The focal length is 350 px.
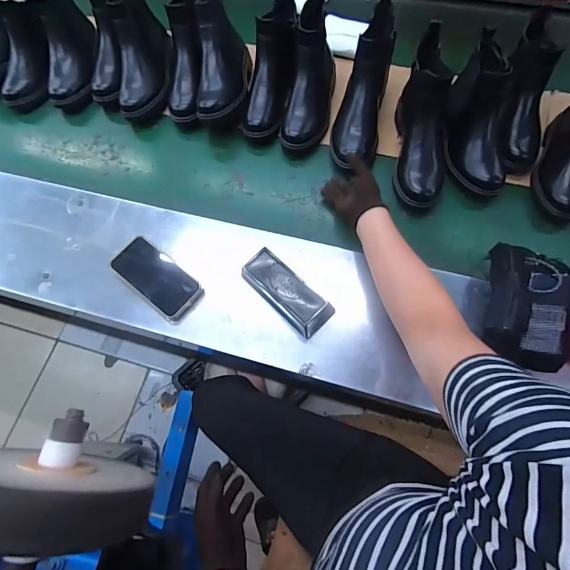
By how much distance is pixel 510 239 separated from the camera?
622mm

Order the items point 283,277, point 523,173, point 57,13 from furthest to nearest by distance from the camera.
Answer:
point 57,13
point 523,173
point 283,277

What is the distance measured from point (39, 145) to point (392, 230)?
0.787 meters

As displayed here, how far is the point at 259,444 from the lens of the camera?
589 millimetres

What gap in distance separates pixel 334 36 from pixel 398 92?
22.8cm

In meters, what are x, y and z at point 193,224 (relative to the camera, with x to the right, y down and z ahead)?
(-0.174, -0.113, 0.671)

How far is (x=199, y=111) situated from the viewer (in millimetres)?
704

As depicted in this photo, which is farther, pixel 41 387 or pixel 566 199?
pixel 41 387

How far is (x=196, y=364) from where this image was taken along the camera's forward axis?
108.3cm

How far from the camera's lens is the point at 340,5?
89.2 cm

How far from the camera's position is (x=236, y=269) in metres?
0.633

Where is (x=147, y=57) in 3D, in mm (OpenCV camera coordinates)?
(-295, -484, 764)

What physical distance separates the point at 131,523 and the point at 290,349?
316mm

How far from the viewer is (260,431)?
0.593 meters

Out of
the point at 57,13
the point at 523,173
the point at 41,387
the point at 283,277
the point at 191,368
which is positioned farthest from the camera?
the point at 41,387

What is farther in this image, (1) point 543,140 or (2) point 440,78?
(1) point 543,140

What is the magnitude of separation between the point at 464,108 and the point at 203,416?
71.5cm

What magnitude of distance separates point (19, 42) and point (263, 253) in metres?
0.748

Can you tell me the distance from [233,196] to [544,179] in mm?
578

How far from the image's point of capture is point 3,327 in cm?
151.3

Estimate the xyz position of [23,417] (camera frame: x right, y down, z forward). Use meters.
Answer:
(-0.943, 0.480, 1.266)

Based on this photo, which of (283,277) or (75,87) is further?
(75,87)

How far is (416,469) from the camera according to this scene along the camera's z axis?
0.509 m
